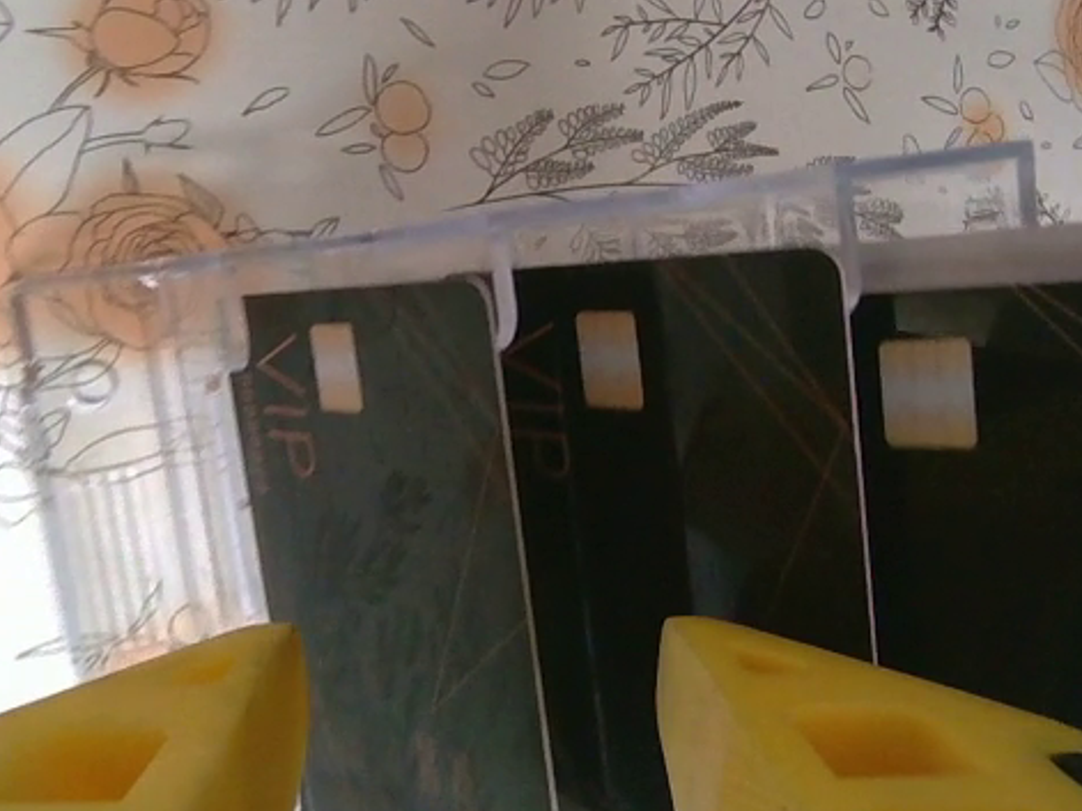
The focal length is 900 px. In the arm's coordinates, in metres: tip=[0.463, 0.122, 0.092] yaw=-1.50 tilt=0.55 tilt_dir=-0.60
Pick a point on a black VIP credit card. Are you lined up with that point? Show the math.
Black VIP credit card: at (377, 458)
Spot straight below the gripper: (433, 613)
Error right in the picture ~ -0.006 m
Error up in the picture ~ 0.018 m
Picture right, in the arm's axes = (cos(yaw), sin(yaw)) = (cos(-1.50), sin(-1.50)) = (0.071, -0.997)
Picture up, in the arm's axes = (-sin(yaw), cos(yaw)) = (0.997, 0.071)
Move = error right * picture right + error up * picture up = -0.006 * (0.071, -0.997) + 0.018 * (0.997, 0.071) = (0.018, 0.007) m
New position = tip + move = (0.463, 0.122) + (0.018, 0.007) = (0.481, 0.129) m
Distance to move = sqrt(0.018**2 + 0.007**2) = 0.019 m
Lined up (within 0.02 m)? 0.019 < 0.02, so yes
